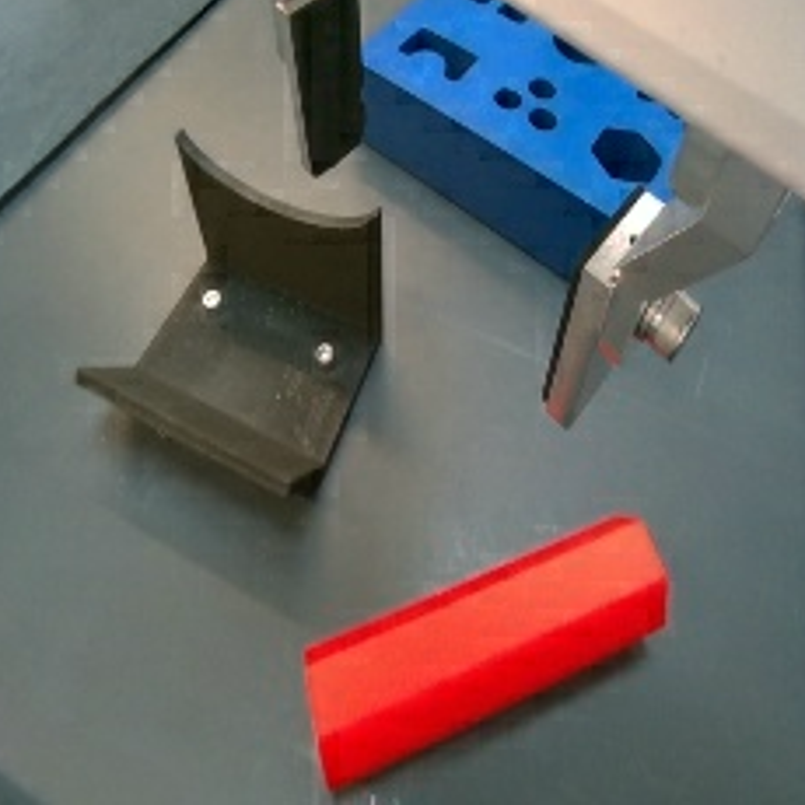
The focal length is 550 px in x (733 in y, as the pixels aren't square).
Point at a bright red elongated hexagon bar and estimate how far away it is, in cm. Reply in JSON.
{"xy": [383, 691], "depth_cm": 20.4}
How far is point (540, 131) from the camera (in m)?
0.345
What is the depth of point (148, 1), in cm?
45.4
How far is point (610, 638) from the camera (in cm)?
22.5
